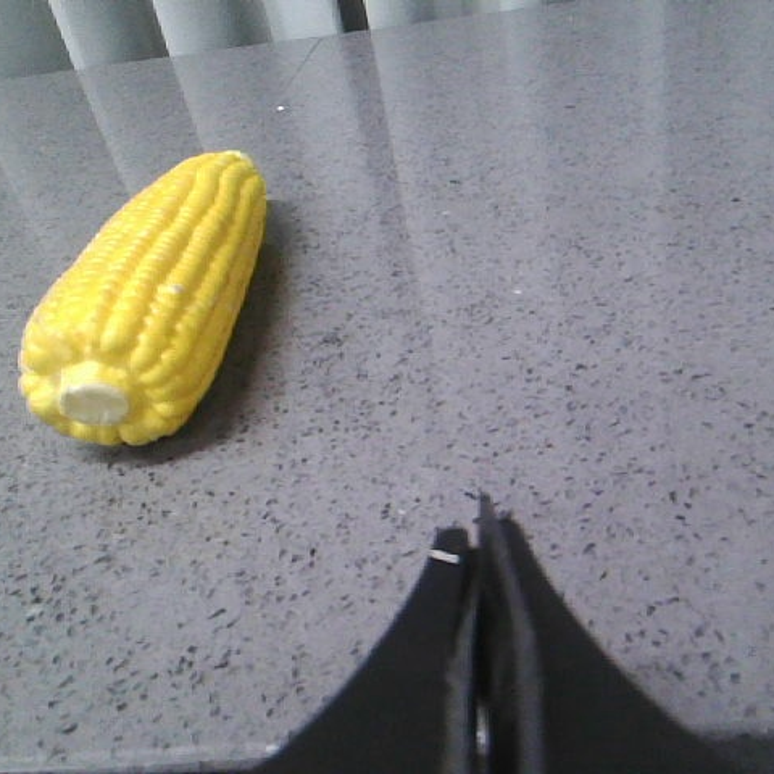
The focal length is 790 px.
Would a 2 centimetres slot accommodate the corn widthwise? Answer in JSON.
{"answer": false}
